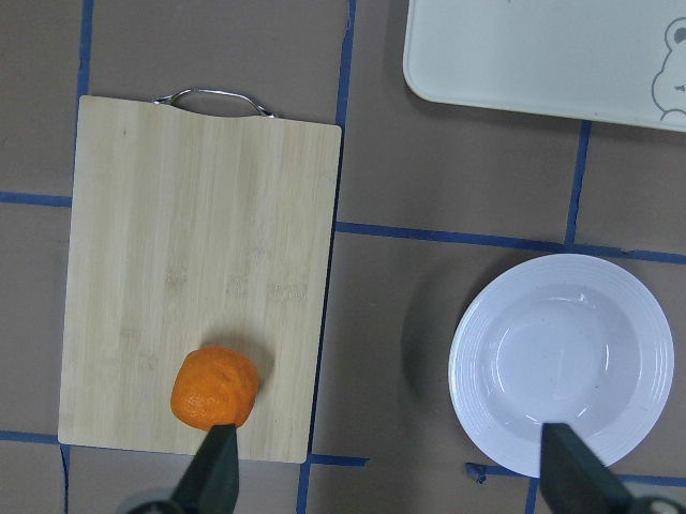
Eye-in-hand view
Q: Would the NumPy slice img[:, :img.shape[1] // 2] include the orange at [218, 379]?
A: yes
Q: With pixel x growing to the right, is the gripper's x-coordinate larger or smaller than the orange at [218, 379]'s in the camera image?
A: larger
